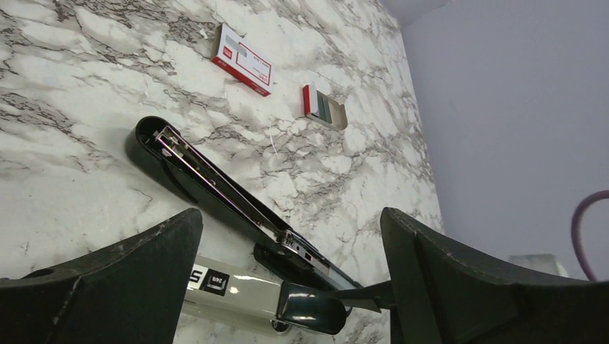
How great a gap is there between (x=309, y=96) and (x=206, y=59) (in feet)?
0.45

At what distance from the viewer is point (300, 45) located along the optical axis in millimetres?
404

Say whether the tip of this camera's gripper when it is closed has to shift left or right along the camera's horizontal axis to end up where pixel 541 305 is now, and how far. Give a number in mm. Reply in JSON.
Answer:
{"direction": "right", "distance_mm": 47}

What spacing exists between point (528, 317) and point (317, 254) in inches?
9.63

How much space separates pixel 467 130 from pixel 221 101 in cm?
67.3

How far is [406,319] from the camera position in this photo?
115 millimetres

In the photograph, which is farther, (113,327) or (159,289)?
(159,289)

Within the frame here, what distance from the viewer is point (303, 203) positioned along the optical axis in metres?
0.34

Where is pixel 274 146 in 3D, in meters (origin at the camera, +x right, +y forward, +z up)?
(-0.034, 0.321, 0.030)

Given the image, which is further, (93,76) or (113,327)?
(93,76)

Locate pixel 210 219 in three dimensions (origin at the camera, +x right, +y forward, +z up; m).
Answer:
(-0.075, 0.242, -0.034)

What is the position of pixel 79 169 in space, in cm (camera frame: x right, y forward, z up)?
(-13.3, 17.9, 0.4)

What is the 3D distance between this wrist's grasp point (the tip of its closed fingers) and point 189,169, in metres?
0.09

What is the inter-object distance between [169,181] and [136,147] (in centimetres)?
3.2

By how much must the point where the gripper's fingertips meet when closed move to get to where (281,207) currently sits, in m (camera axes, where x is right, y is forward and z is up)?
(-0.019, 0.160, -0.013)

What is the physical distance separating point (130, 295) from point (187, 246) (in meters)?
0.04

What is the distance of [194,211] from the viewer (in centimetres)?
14.0

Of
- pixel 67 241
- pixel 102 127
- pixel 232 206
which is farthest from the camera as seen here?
pixel 232 206

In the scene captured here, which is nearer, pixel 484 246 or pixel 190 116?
pixel 190 116

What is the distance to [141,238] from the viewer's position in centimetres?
10.1

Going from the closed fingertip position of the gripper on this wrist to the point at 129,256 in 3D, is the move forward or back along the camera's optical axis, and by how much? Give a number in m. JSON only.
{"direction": "back", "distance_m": 0.063}

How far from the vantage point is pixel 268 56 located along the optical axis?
1.132 feet

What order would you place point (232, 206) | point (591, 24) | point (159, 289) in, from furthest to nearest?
point (591, 24), point (232, 206), point (159, 289)

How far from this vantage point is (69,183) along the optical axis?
0.17 m

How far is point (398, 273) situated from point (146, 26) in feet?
0.81

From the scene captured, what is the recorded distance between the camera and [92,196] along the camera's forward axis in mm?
181

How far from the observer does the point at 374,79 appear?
0.59m
